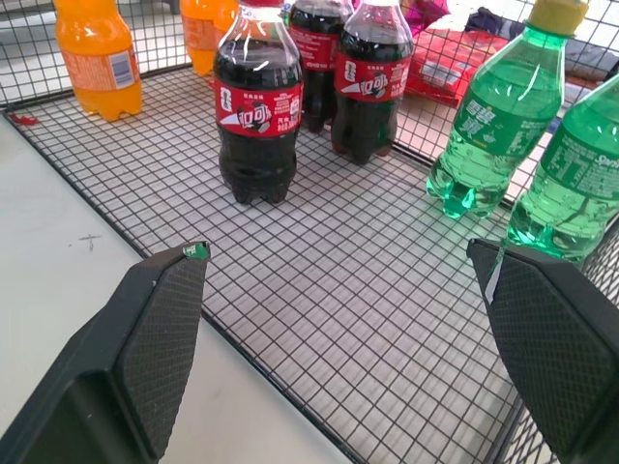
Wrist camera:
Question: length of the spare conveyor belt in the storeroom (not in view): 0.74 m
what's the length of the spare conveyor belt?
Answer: The spare conveyor belt is 0.74 m long.

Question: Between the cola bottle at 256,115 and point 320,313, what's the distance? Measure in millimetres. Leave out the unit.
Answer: 138

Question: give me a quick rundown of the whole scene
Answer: Two dark gripper fingers reach in from the bottom corners over a black wire mesh basket on a pale surface. Plastic drink bottles stand around the basket: orange ones at the back left, dark cola with red labels in the middle and green ones on the right. Some red and purple packaging is visible behind the mesh.

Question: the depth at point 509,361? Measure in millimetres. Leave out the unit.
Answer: 83

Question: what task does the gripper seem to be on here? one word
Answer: Sorting

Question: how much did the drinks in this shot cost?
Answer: can't tell from the photo

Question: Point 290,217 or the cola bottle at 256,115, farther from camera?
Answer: point 290,217

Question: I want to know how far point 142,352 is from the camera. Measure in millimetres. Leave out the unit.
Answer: 63

